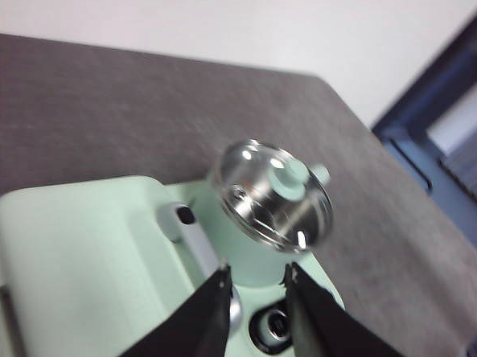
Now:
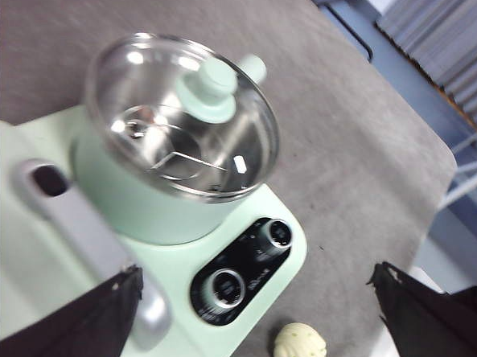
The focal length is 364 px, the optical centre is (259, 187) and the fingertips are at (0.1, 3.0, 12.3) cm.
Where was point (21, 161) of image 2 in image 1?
[166, 203]
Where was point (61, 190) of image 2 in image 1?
[191, 222]
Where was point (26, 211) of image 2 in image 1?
[163, 235]
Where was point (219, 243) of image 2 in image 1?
[275, 295]
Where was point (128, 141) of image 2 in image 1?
[233, 202]
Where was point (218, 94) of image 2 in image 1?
[295, 180]
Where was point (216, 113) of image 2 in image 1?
[292, 193]
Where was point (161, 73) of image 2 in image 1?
[257, 168]
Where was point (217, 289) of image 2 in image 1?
[271, 323]
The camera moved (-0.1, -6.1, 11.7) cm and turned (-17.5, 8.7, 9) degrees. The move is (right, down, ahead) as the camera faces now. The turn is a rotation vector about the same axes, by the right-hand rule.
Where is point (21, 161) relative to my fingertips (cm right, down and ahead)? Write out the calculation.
Same point in image 1: (166, 203)
Lens distortion: small
Corrected for the turn = (166, 203) rotated by (17.5, -8.7, -9) degrees = (95, 108)
Parallax in x = 95 - 21 = 74 px
Pixels from centre = 95 - 259 = -164 px
Depth = (focal length * move right - pixels from centre * move ahead) / parallax = (364 * (-0.1) - (-164) * 11.7) / 74 = (-36.4 - (-1918.8)) / 74 = 1882.4 / 74 = 25.4 cm
Right of the camera = (x - centre x) * depth / focal length = (21 - 259) * 25.4 / 364 = -16.6 cm
Down from the camera = (y - centre y) * depth / focal length = (161 - 187) * 25.4 / 364 = -1.8 cm
Offset = (right, down, depth) - fingertips = (-16.6, -1.8, 25.4) - (0.1, 3.0, 12.3) = (-16.7, -4.8, 13.1) cm
Between the fingers? no
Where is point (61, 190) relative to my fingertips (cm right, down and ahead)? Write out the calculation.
Same point in image 1: (191, 222)
Lens distortion: small
Corrected for the turn = (191, 222) rotated by (17.5, -8.7, -9) degrees = (128, 124)
Parallax in x = 128 - 61 = 67 px
Pixels from centre = 128 - 259 = -131 px
Depth = (focal length * move right - pixels from centre * move ahead) / parallax = (364 * (-0.1) - (-131) * 11.7) / 67 = (-36.4 - (-1532.7)) / 67 = 1496.3 / 67 = 22.3 cm
Right of the camera = (x - centre x) * depth / focal length = (61 - 259) * 22.3 / 364 = -12.1 cm
Down from the camera = (y - centre y) * depth / focal length = (190 - 187) * 22.3 / 364 = 0.2 cm
Offset = (right, down, depth) - fingertips = (-12.1, 0.2, 22.3) - (0.1, 3.0, 12.3) = (-12.2, -2.8, 10.0) cm
Between the fingers? no
